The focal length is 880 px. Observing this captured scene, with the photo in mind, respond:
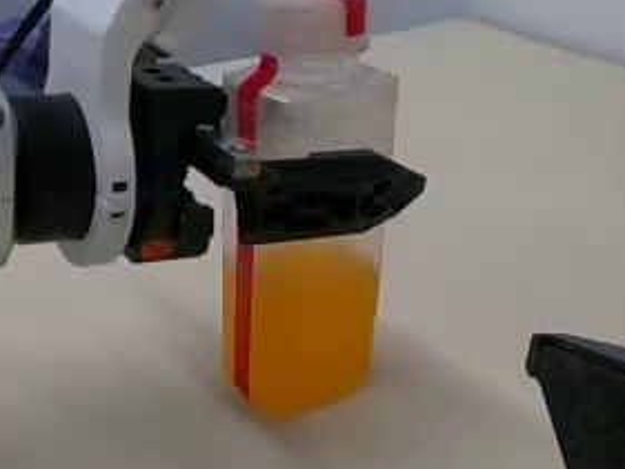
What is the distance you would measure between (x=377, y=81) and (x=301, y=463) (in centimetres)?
13.8

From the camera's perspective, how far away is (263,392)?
0.347 m

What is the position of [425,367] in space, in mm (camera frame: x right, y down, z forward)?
(46, 57, 382)

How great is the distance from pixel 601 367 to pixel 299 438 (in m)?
0.249

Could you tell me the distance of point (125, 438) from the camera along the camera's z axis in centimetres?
32.7

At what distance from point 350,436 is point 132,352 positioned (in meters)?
0.104

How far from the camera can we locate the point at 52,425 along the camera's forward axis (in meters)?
0.330

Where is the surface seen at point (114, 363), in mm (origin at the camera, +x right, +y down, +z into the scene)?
(-85, 56, 368)

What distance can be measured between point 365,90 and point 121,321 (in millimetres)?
169

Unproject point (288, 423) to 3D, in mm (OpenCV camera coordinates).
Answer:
(-10, 74, 342)

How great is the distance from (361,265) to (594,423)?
238mm

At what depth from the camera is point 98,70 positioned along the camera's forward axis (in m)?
0.250

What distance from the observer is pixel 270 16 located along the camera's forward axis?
0.947 feet

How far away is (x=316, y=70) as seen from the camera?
293mm

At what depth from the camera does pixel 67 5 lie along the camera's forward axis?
10.18 inches

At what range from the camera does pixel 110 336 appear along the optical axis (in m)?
0.386

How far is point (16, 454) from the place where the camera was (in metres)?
0.312
